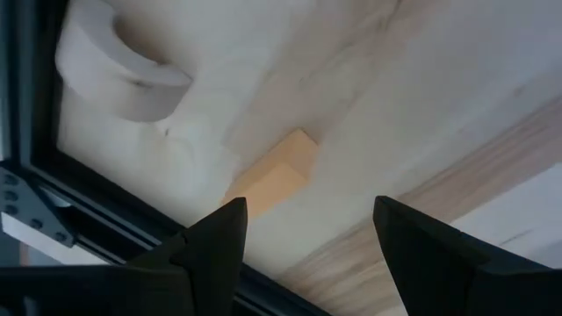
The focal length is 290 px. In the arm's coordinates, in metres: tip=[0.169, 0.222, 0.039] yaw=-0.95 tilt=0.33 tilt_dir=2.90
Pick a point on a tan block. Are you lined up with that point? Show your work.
Tan block: pixel (277, 175)
Where the gripper would land: (326, 149)
Offset right in the picture ≈ -0.018 m
Offset up in the picture ≈ 0.001 m
Picture right, in the arm's axes = (cos(yaw), sin(yaw)) = (cos(-0.95), sin(-0.95)) = (0.582, -0.813)
Picture up, in the arm's axes = (-sin(yaw), cos(yaw)) = (0.813, 0.582)
Move = offset right × picture right + offset up × picture up = -0.018 × (0.582, -0.813) + 0.001 × (0.813, 0.582) = (-0.010, 0.015) m
New position = tip + move = (0.169, 0.222) + (-0.010, 0.015) = (0.159, 0.237) m
Length of the move = √((-0.010)² + 0.015²) = 0.018 m
Lined up (within 0.02 m)? 0.018 < 0.02, so yes
